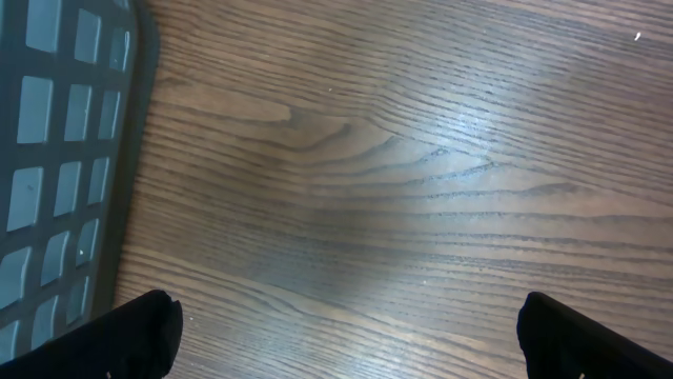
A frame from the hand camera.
What distance separates pixel (285, 285) from the camera? No need to be exact.
Relative to the camera, pixel (285, 285) sits at a depth of 241 mm.
Could you estimate how far pixel (191, 107) is from the camera? No need to be exact.
The z-distance from the camera to pixel (191, 107) is 230 mm.
Find the depth of pixel (157, 242). No need to be exact.
From the viewpoint of this photo, pixel (157, 242) is 245 mm away.
Estimate how far from the lens pixel (578, 321) is. No need to be exact.
Seen from the camera, pixel (578, 321) lies at a depth of 74 mm.
What's the camera's distance to pixel (503, 122)? No need to be exact.
Pixel (503, 122) appears at a camera distance of 213 mm.
